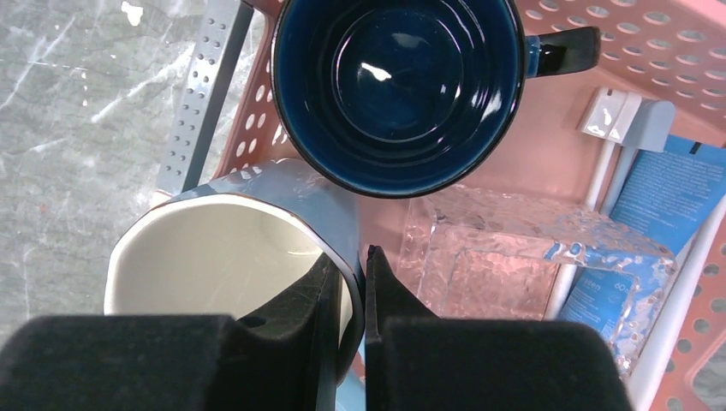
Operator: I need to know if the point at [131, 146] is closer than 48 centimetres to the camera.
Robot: yes
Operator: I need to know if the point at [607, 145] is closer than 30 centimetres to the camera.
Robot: yes
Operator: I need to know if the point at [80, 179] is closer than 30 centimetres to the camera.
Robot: yes
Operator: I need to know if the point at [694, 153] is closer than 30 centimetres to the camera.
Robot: yes
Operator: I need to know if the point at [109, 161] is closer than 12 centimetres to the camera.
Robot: no
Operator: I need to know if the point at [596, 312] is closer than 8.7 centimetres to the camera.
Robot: no
